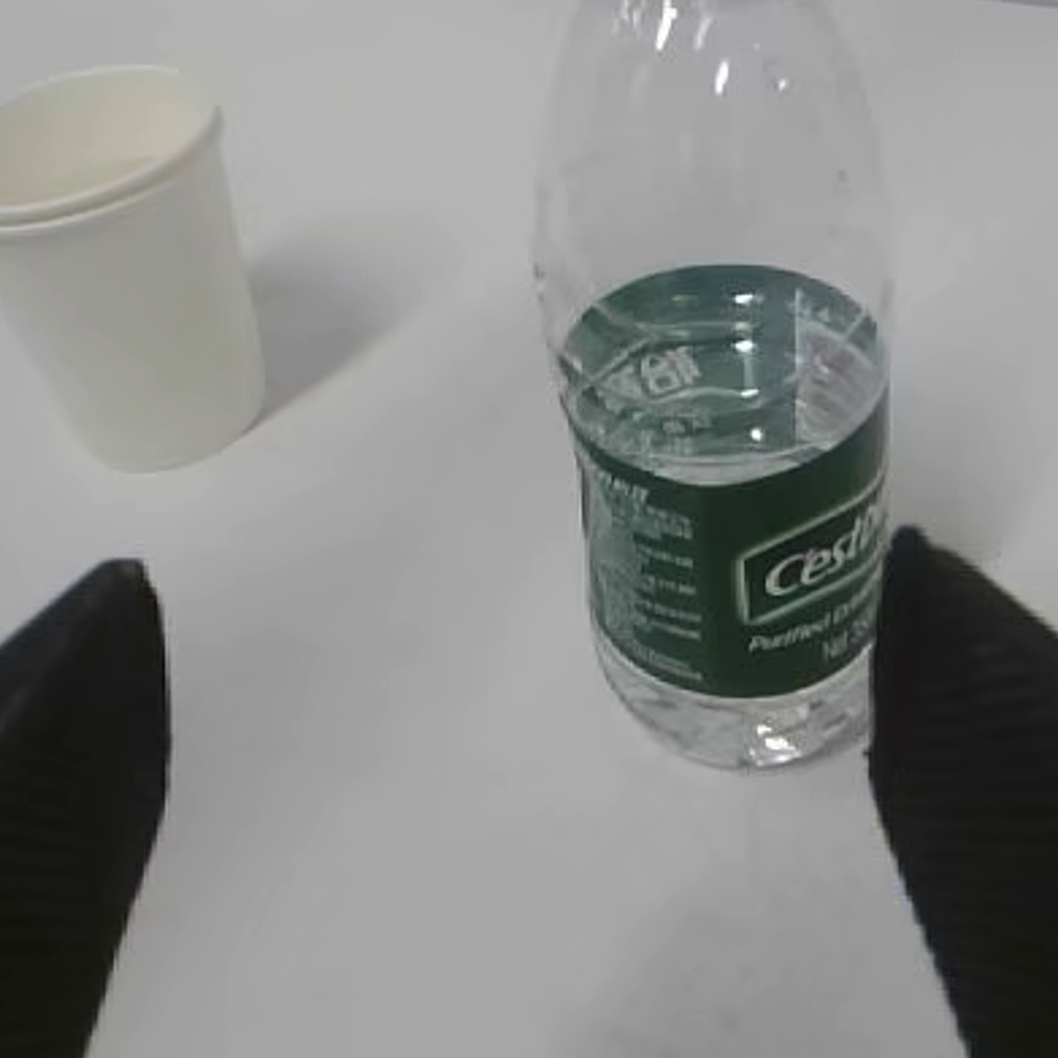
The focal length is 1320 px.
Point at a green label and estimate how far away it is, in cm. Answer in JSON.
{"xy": [731, 585], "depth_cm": 22.1}
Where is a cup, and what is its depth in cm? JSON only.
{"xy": [47, 225], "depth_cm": 29.8}
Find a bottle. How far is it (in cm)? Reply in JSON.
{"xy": [715, 225], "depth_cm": 19.3}
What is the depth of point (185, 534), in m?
0.340
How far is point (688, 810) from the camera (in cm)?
25.1
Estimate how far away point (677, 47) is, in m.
0.181
